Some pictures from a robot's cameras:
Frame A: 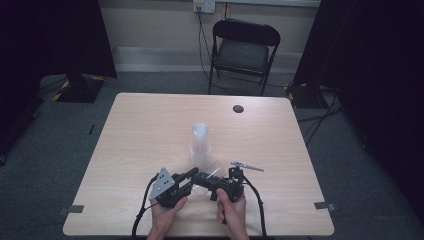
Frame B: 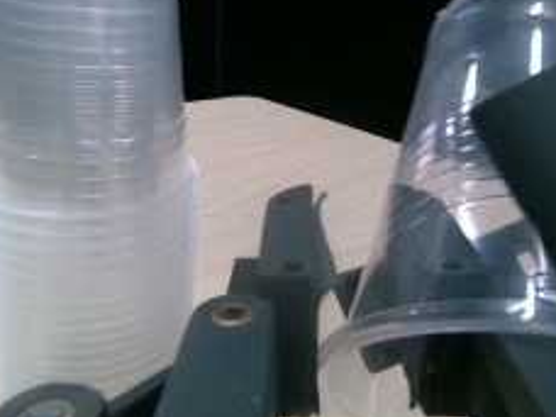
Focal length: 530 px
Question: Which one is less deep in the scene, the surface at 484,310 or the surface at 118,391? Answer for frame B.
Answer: the surface at 484,310

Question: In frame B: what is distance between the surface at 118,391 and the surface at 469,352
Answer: approx. 13.4cm

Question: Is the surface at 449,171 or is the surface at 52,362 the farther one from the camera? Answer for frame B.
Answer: the surface at 52,362

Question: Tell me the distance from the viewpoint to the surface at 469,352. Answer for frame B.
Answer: approx. 7.6cm

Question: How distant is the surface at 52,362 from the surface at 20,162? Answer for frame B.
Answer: approx. 6.5cm

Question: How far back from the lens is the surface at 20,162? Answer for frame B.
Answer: approx. 14.2cm

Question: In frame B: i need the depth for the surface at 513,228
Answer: approx. 7.1cm

